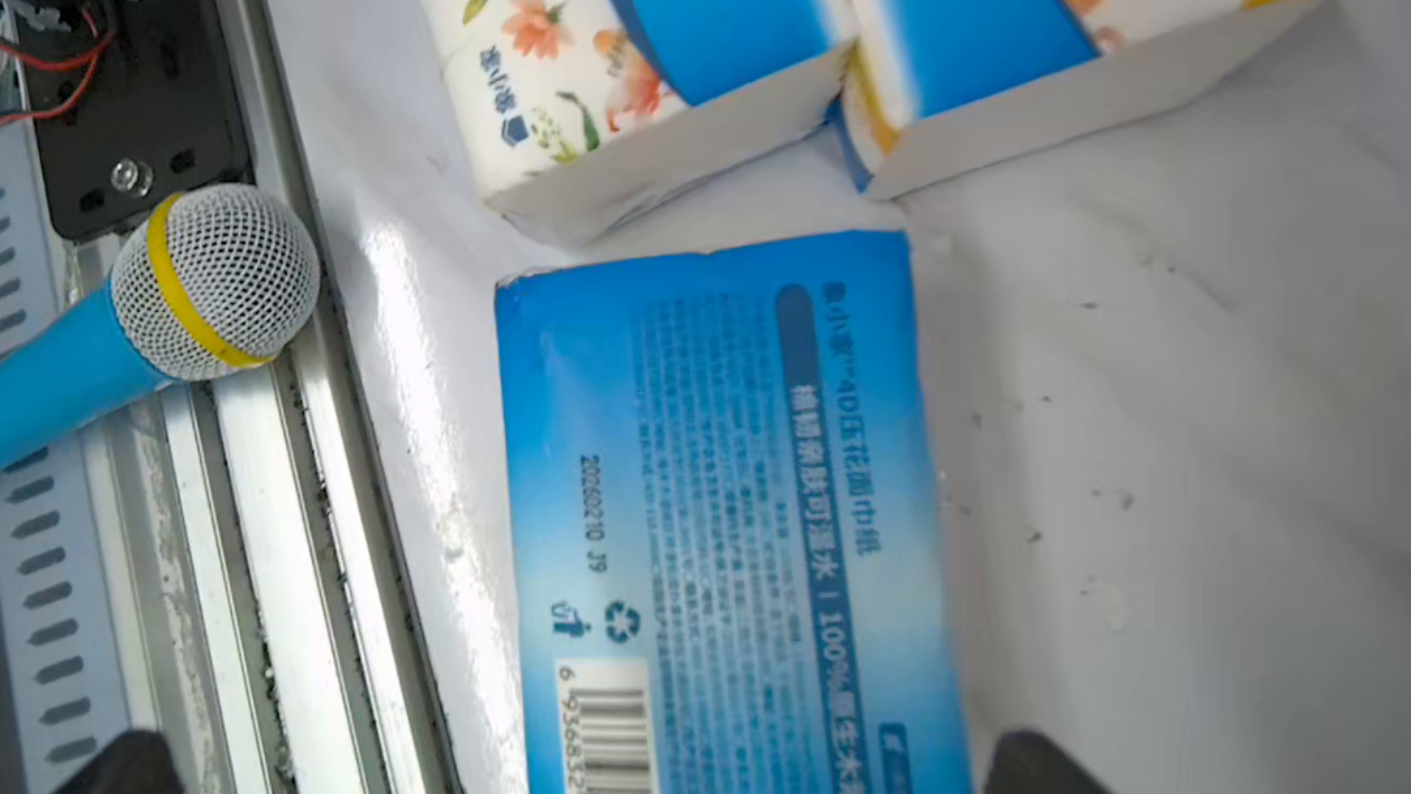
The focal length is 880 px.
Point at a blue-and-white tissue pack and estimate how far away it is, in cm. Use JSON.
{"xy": [748, 745], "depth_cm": 16.8}
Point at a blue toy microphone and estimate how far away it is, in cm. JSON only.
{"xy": [208, 299], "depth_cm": 23.6}
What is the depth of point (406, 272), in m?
0.272
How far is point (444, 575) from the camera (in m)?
0.256
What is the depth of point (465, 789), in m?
0.246
